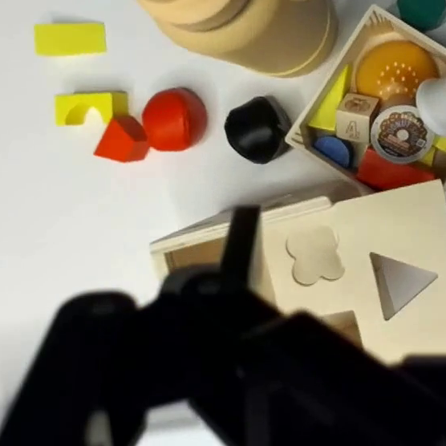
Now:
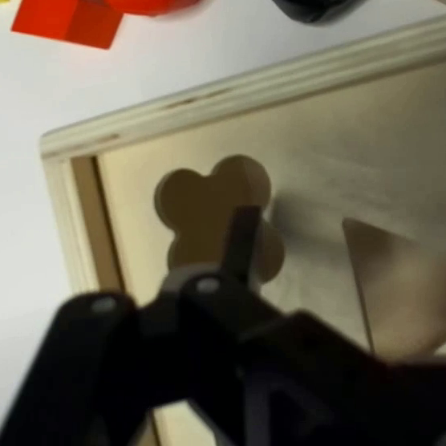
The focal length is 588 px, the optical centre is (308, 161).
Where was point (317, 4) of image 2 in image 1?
[262, 160]
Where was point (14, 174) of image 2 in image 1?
[80, 225]
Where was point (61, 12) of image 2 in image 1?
[124, 148]
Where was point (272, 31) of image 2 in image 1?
[238, 160]
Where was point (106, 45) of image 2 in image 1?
[143, 158]
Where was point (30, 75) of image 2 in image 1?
[93, 168]
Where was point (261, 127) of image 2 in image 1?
hidden
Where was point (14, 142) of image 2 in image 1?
[80, 206]
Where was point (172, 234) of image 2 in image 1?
hidden
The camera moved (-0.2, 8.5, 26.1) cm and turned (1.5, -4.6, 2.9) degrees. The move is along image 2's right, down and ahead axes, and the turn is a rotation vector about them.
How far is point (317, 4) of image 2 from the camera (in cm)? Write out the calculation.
Match in image 1: (262, 160)
Lens distortion: small
Corrected for the turn = (262, 160) rotated by (-1.5, 4.6, -2.9) degrees = (310, 177)
Disparity in y = 177 − 4 = 173 px
Pixels from centre = 177 − 161 = 16 px
Depth = (focal length × move down − pixels from centre × move ahead) / disparity = (588 × 8.5 − 16 × 26.1) / 173 = (4998 − 417.6) / 173 = 4580.4 / 173 = 26.5 cm
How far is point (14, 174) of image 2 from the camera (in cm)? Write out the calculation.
Match in image 1: (80, 225)
Lens distortion: small
Corrected for the turn = (80, 225) rotated by (-1.5, 4.6, -2.9) degrees = (136, 249)
Disparity in x = 136 − 14 = 122 px
Pixels from centre = 136 − 308 = -172 px
Depth = (focal length × move right − pixels from centre × move ahead) / disparity = (588 × (-0.2) − (-172) × 26.1) / 122 = (-117.6 − (-4489.2)) / 122 = 4371.6 / 122 = 35.8 cm
